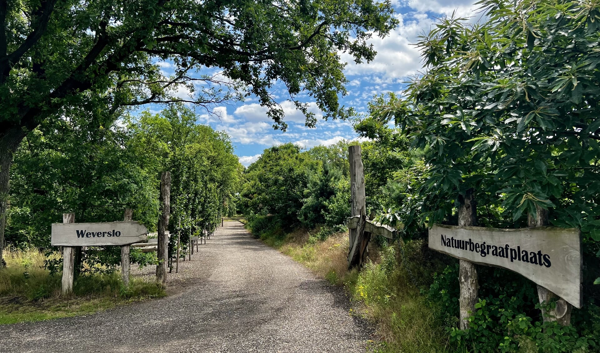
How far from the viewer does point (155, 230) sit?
370 inches

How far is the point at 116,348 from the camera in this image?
4699 mm

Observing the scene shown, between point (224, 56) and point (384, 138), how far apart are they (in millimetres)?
6468

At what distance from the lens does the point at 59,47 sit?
783 cm

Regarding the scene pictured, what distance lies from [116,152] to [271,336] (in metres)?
5.63

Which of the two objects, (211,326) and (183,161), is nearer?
(211,326)

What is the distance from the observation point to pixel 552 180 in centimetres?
263

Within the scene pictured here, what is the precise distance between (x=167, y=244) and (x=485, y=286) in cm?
757

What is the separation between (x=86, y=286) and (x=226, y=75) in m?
7.26

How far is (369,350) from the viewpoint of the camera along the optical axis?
4492 millimetres

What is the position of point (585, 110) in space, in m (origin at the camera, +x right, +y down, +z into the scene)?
(2.29, -0.53, 2.67)

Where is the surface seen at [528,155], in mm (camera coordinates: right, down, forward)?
(1950, -183, 2844)

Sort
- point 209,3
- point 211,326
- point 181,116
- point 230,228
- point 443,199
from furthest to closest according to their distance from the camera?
point 230,228, point 181,116, point 209,3, point 211,326, point 443,199

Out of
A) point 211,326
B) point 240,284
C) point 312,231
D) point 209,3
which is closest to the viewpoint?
point 211,326

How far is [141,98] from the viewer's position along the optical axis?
43.7ft

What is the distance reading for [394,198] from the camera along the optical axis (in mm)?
8320

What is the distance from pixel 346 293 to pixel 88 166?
6513 millimetres

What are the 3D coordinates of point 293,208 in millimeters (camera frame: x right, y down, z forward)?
(-379, 1896, 19703)

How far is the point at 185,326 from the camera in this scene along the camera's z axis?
5.62 metres

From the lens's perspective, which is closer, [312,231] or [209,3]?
[209,3]

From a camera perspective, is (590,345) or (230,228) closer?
(590,345)

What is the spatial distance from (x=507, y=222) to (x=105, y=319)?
262 inches

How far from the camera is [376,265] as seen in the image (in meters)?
7.38
